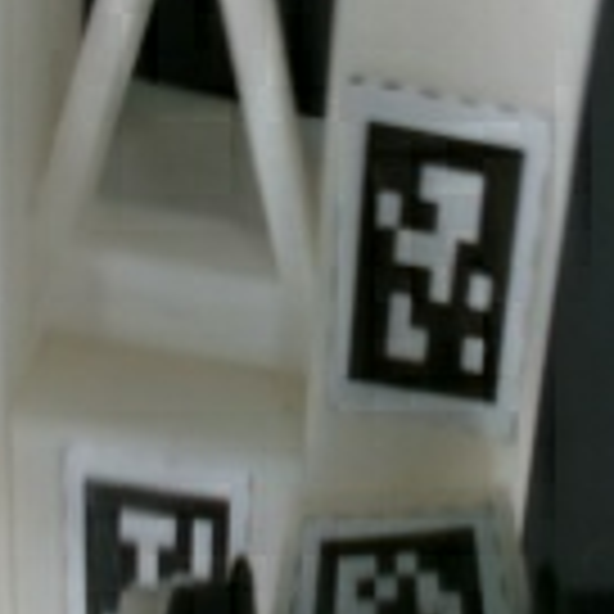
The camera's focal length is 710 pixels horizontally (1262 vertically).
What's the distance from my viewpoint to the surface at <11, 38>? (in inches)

3.6

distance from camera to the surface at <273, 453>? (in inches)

3.9

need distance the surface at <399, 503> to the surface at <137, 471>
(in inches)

1.4

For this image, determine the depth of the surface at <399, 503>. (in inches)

3.9

